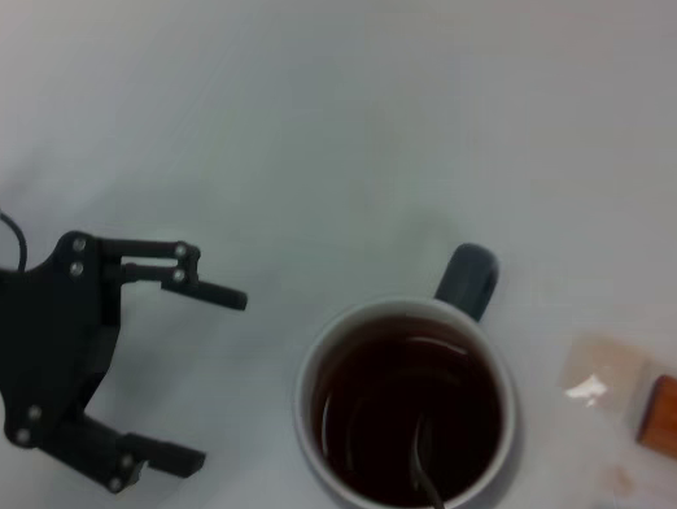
As the crow flies, the spoon seen at (x=420, y=481) to the liquid seen at (x=406, y=370) is 4.9 cm.
The true width of the liquid seen at (x=406, y=370) is 8.4 cm.
Relative to the camera, the spoon seen at (x=420, y=481) sits at a depth of 34.5 cm.
